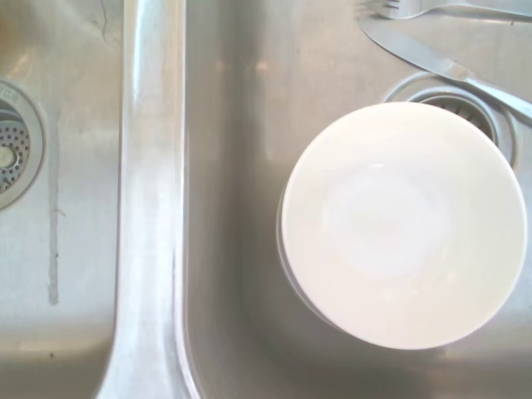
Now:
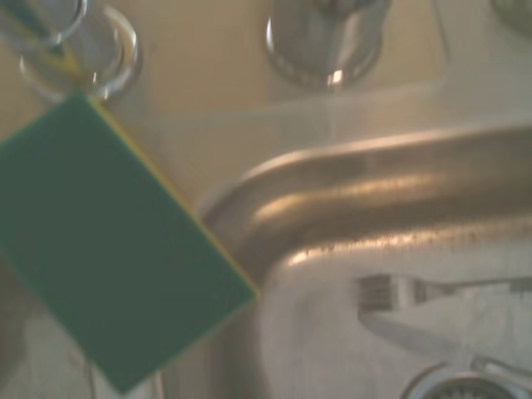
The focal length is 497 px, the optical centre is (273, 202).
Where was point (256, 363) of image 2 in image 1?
[258, 49]
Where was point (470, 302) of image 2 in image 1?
[463, 22]
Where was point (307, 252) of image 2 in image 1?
out of view
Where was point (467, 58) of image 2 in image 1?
out of view
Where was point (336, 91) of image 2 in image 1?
out of view
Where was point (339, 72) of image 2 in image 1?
out of view
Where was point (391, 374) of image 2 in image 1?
[379, 76]
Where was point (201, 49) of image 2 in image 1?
out of view
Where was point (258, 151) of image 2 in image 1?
out of view
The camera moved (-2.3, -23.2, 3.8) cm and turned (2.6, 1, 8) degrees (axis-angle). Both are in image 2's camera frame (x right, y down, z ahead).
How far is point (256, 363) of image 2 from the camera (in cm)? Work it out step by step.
Same point in image 1: (258, 49)
Lens distortion: small
Corrected for the turn = (258, 49) rotated by (-2.6, -1, -8) degrees = (230, 77)
Shift in y = 77 − 363 = -286 px
Pixels from centre = 77 − 202 = -125 px
Depth = (focal length × move down − pixels from centre × move ahead) ÷ shift = (497 × (-23.2) − (-125) × 3.8) ÷ (-286) = (-11530.4 − (-475)) ÷ (-286) = -11055.4 ÷ (-286) = 38.7 cm
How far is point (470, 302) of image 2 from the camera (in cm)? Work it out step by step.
Same point in image 1: (463, 22)
Lens distortion: small
Corrected for the turn = (463, 22) rotated by (-2.6, -1, -8) degrees = (425, 25)
Shift in y = 25 − 302 = -277 px
Pixels from centre = 25 − 202 = -177 px
Depth = (focal length × move down − pixels from centre × move ahead) ÷ shift = (497 × (-23.2) − (-177) × 3.8) ÷ (-277) = (-11530.4 − (-672.6)) ÷ (-277) = -10857.8 ÷ (-277) = 39.2 cm
